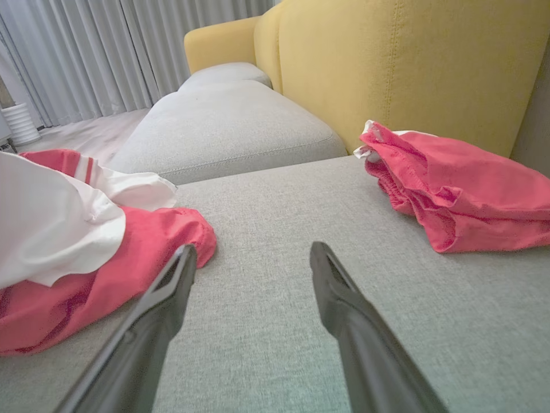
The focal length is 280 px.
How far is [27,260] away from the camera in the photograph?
0.525 ft

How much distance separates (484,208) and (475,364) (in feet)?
0.361

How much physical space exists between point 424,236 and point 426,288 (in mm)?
60

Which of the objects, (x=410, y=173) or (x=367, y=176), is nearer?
(x=410, y=173)

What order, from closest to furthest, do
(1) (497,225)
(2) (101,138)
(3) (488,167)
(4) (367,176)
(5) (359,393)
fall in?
1. (5) (359,393)
2. (1) (497,225)
3. (3) (488,167)
4. (4) (367,176)
5. (2) (101,138)

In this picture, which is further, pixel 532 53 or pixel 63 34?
pixel 63 34

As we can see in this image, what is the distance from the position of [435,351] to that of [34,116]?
14.347ft

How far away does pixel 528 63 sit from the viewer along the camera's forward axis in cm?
53.0

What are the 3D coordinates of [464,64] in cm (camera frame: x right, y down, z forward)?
(31.7, -23.7, 51.1)

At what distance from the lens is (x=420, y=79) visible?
1.702 feet

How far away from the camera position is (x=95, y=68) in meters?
3.142

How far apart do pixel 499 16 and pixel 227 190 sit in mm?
516

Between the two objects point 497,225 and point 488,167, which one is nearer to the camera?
point 497,225

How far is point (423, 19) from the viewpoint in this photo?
0.475m

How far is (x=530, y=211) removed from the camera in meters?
0.216

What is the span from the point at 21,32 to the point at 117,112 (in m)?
1.216

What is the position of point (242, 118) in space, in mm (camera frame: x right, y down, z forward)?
(-84, -224, 738)

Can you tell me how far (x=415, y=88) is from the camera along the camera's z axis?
1.729 ft

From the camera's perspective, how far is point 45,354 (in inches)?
6.55

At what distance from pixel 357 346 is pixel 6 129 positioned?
11.036 ft

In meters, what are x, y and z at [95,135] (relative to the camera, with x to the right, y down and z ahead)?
(-1.689, -0.676, 2.556)

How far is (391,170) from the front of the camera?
0.256 m

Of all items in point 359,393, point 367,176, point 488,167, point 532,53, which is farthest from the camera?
point 532,53
